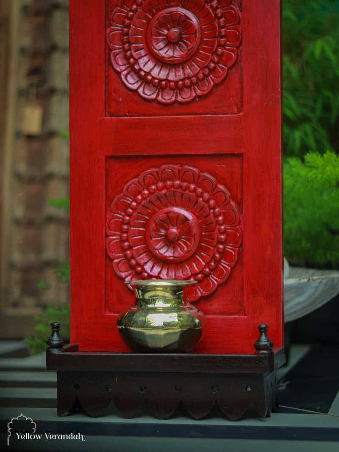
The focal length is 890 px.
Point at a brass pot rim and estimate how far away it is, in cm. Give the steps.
Pixel: (160, 282)
Opposite edges: (125, 283), (195, 282)
Apparent span = √((195 − 125)² + (283 − 282)²) = 70 px
True span ≈ 9.1 cm
Depth = focal length × true span / apparent span = 890 × 9.1 / 70 = 115.7 cm
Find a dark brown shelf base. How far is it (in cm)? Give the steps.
Pixel: (165, 379)
Opposite edges: (48, 369), (276, 383)
Apparent span = √((276 − 48)² + (383 − 369)²) = 228 px
True span ≈ 29.0 cm
Depth = focal length × true span / apparent span = 890 × 29.0 / 228 = 113.2 cm
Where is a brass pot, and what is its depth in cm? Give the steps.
Pixel: (161, 317)
Opposite edges: (118, 321), (203, 314)
Apparent span = √((203 − 118)² + (321 − 314)²) = 85 px
True span ≈ 10.8 cm
Depth = focal length × true span / apparent span = 890 × 10.8 / 85 = 113.1 cm
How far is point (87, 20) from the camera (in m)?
1.259
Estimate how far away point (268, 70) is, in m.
1.213
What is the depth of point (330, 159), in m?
1.436
